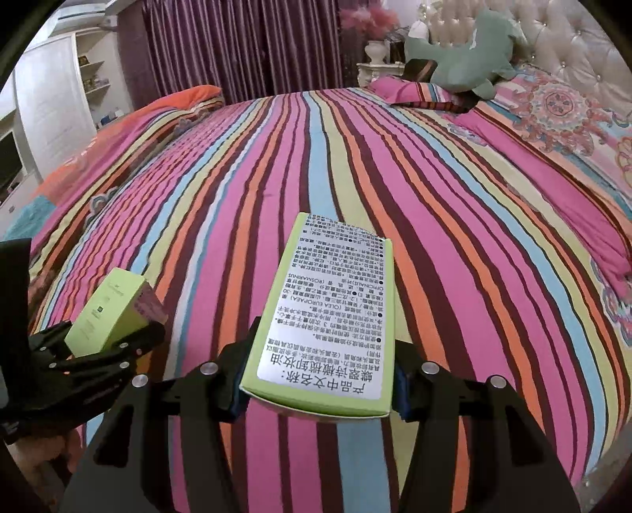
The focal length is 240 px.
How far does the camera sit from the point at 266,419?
0.481 ft

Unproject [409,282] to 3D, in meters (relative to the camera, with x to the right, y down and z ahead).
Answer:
(0.085, 0.022, 0.217)

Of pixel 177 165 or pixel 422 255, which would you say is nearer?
pixel 422 255

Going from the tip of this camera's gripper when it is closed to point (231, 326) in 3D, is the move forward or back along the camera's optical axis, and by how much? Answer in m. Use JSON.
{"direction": "forward", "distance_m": 0.073}

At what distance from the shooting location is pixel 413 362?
79 millimetres

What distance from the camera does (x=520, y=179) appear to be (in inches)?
13.72

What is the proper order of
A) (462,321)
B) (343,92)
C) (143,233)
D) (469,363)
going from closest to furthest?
(469,363), (462,321), (143,233), (343,92)

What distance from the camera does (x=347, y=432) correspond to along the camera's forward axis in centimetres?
13.6

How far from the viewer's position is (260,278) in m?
0.238

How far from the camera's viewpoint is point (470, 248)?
23.8 cm

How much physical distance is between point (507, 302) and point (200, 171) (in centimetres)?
55.5

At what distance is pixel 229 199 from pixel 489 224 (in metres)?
0.376

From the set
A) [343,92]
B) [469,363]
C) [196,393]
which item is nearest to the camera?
[196,393]

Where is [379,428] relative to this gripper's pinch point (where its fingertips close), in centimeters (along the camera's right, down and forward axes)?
(4.0, 8.2, 0.6)

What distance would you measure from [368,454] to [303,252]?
5.61 inches

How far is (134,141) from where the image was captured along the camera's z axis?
551 mm

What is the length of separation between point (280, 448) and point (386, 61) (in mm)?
2159

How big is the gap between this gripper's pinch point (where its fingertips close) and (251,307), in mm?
107

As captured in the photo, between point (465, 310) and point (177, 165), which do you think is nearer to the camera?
point (465, 310)

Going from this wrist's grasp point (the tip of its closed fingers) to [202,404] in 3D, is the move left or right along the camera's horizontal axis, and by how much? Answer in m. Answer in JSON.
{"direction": "left", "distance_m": 0.035}

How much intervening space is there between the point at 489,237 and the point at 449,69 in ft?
2.479

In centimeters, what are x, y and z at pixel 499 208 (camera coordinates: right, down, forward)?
(26.7, -7.4, 28.4)

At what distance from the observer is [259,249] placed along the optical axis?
0.267 meters

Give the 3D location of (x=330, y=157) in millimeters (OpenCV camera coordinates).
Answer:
(19, -184, 414)

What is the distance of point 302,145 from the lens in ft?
1.536

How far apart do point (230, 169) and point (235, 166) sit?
1.1 centimetres
